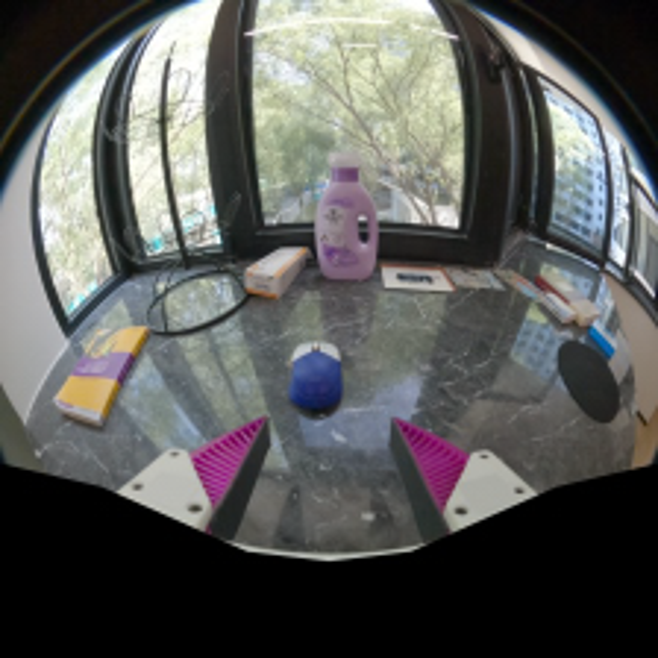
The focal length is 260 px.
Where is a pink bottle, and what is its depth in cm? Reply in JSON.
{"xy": [342, 251], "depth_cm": 50.5}
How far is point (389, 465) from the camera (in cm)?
22.9
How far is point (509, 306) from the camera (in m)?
0.452
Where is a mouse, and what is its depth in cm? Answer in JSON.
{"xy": [315, 377], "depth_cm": 28.4}
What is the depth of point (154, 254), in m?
0.707
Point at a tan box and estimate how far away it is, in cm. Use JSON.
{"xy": [271, 277], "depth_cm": 47.2}
